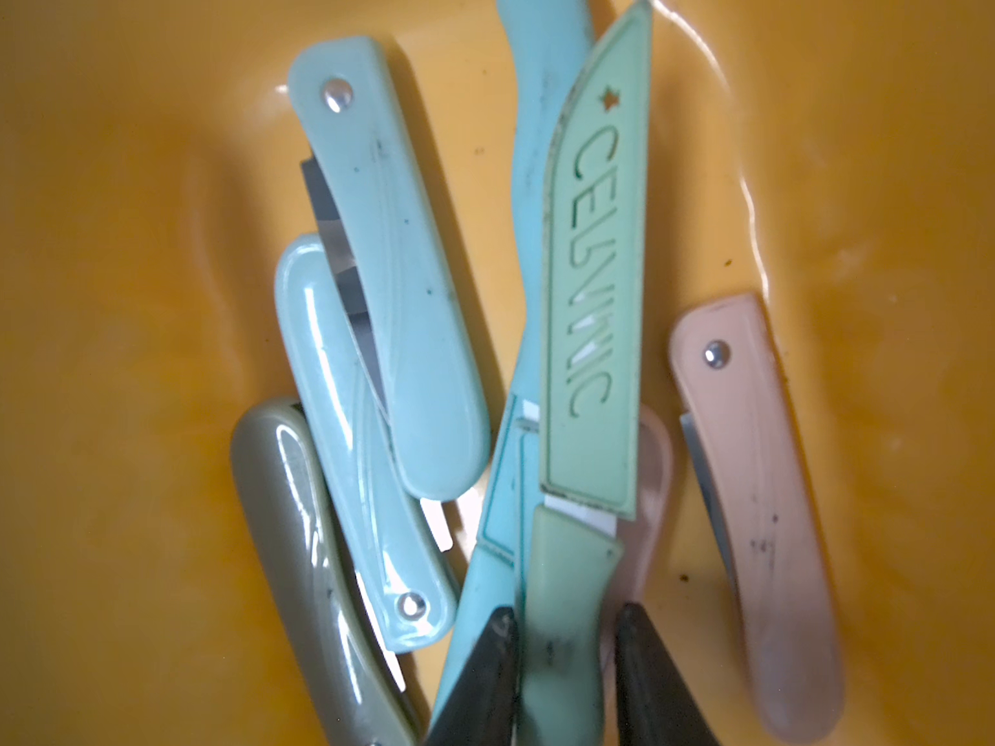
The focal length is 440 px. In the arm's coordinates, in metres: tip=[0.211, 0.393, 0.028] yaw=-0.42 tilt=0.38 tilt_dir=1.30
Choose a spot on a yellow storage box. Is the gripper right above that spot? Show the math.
Yellow storage box: pixel (100, 269)
Where the gripper would land: (558, 633)
Error right in the image ≈ -0.096 m
Error up in the image ≈ 0.072 m
Image right, in the arm's axes = (cos(yaw), sin(yaw)) = (cos(-0.42), sin(-0.42)) = (0.913, -0.408)
Image up, in the arm's axes = (-sin(yaw), cos(yaw)) = (0.408, 0.913)
Move = error right × image right + error up × image up = -0.096 × (0.913, -0.408) + 0.072 × (0.408, 0.913) = (-0.058, 0.105) m
New position = tip + move = (0.211, 0.393) + (-0.058, 0.105) = (0.153, 0.498) m
Distance to move = √((-0.058)² + 0.105²) = 0.120 m
Lined up (within 0.02 m)? 0.120 ≥ 0.02, so no
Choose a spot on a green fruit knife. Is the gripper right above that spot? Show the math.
Green fruit knife: pixel (594, 302)
Where the gripper would land: (558, 633)
Error right in the image ≈ 0.007 m
Error up in the image ≈ 0.066 m
Image right, in the arm's axes = (cos(yaw), sin(yaw)) = (cos(-0.42), sin(-0.42)) = (0.913, -0.408)
Image up, in the arm's axes = (-sin(yaw), cos(yaw)) = (0.408, 0.913)
Move = error right × image right + error up × image up = 0.007 × (0.913, -0.408) + 0.066 × (0.408, 0.913) = (0.033, 0.057) m
New position = tip + move = (0.211, 0.393) + (0.033, 0.057) = (0.244, 0.450) m
Distance to move = √(0.033² + 0.057²) = 0.066 m
Lined up (within 0.02 m)? 0.066 ≥ 0.02, so no
